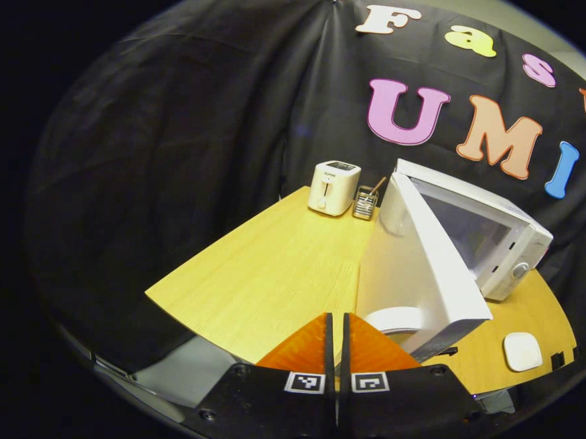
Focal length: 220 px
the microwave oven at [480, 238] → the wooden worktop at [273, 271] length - 51.2 centimetres
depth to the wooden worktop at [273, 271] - 41.9 centimetres
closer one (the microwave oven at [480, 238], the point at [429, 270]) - The point at [429, 270]
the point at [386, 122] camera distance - 67.9 centimetres
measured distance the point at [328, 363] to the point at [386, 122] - 84.4 centimetres
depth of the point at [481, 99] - 42.0 centimetres
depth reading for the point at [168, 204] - 54.3 centimetres
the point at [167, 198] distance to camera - 53.2 centimetres
